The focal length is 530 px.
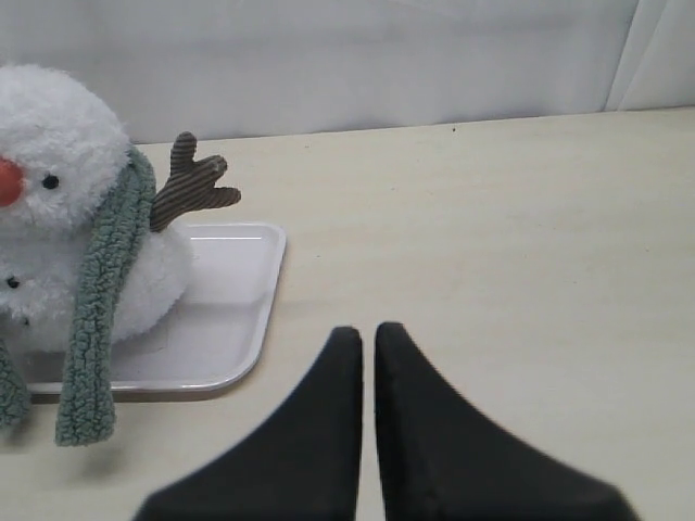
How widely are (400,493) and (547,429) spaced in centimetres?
27.3

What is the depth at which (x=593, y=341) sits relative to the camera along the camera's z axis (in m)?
0.37

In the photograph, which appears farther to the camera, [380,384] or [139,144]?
[139,144]

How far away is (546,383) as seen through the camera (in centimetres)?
34.1

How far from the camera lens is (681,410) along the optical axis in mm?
319

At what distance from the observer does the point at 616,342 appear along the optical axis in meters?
0.37

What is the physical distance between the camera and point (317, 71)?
65.8 cm

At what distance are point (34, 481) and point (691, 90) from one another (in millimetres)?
788

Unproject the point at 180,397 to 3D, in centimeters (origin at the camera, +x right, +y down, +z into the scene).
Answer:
(-10.7, 10.2, 34.6)

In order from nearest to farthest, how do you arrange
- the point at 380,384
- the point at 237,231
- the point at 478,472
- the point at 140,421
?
the point at 478,472, the point at 380,384, the point at 140,421, the point at 237,231

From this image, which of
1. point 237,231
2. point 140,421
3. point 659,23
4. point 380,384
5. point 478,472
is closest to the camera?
point 478,472

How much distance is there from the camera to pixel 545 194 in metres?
0.53

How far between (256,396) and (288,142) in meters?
0.40

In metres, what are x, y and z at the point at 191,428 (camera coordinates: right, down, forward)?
(-0.094, 0.115, 0.328)

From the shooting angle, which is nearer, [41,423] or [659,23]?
[41,423]

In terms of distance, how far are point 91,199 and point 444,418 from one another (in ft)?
0.95

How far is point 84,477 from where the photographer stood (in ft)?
1.00

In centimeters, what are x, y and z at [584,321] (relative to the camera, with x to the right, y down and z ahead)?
(17.0, 5.9, 38.4)

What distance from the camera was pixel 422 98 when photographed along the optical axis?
68.2cm

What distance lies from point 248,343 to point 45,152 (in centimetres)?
17.7

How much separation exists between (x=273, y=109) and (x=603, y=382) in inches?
19.65

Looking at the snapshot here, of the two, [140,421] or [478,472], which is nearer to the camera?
[478,472]

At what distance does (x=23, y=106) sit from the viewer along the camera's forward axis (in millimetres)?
287
